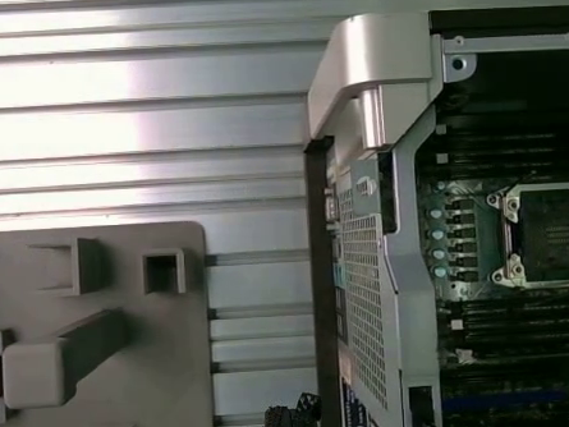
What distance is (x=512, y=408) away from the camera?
339 mm

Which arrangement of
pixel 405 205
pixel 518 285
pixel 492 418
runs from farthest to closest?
pixel 518 285
pixel 492 418
pixel 405 205

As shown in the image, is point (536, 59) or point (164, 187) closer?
point (536, 59)

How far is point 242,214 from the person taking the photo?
38.0 cm

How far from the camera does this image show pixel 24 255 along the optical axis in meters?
0.36

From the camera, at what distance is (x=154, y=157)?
0.38 metres

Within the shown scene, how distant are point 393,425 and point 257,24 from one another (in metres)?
0.30

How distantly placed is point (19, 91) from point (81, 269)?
0.498 ft

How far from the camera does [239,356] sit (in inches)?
14.67

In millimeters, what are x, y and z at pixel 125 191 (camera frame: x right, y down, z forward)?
(-119, -17, 375)

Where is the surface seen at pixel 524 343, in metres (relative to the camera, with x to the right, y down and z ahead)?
(0.171, 0.093, 0.365)

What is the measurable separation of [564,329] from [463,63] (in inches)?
9.47

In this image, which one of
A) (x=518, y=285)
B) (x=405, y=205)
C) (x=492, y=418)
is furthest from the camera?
(x=518, y=285)

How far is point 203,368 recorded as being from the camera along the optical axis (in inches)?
14.37

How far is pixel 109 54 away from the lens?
1.248ft

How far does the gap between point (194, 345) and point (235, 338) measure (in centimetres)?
3.1

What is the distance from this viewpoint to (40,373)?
22.2 centimetres

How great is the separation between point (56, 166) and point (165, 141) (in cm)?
8.4

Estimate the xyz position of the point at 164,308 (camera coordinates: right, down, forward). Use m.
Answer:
(-0.088, 0.070, 0.365)

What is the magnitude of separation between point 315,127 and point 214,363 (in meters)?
0.19

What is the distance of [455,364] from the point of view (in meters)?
0.36

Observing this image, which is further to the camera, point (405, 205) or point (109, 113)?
point (109, 113)

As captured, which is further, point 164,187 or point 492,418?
point 164,187
